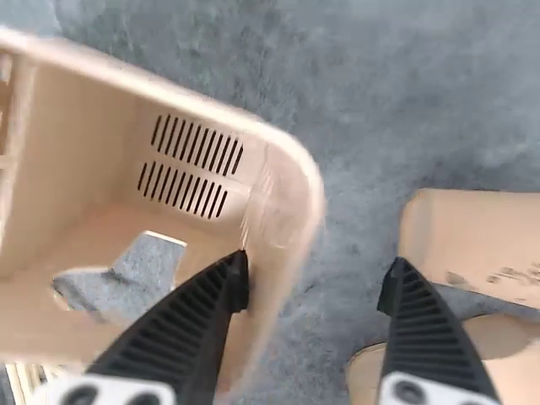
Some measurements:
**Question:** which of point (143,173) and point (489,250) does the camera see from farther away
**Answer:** point (143,173)

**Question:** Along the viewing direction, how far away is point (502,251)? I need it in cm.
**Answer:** 20.2 centimetres

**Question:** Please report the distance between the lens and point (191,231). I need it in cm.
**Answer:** 24.4 centimetres

